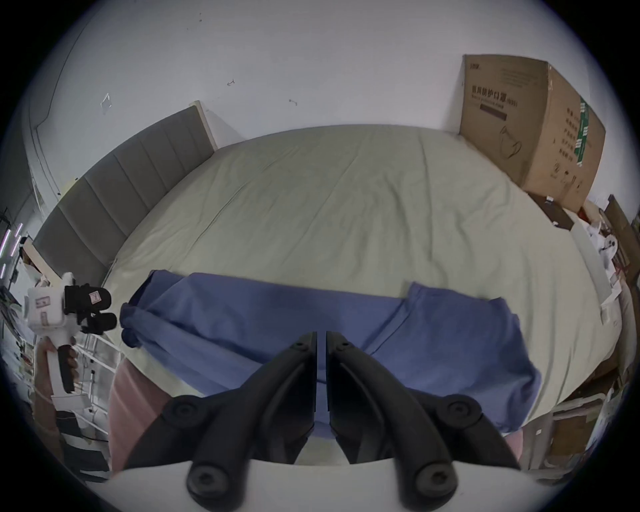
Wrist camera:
Input: Find the depth of the point at x=365, y=341.
Output: 19.5 cm.
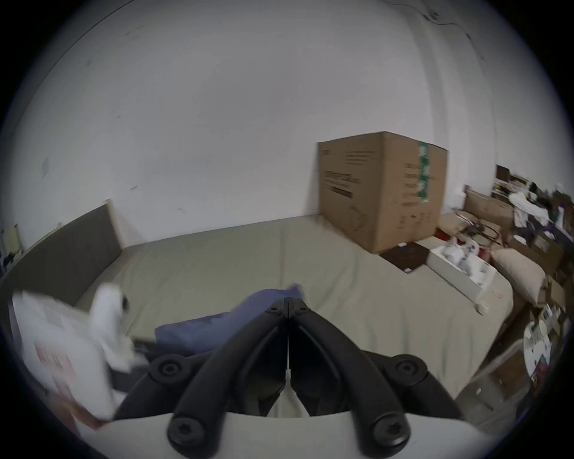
Input: Find the depth of the point at x=174, y=228.
Output: 97.2 cm.
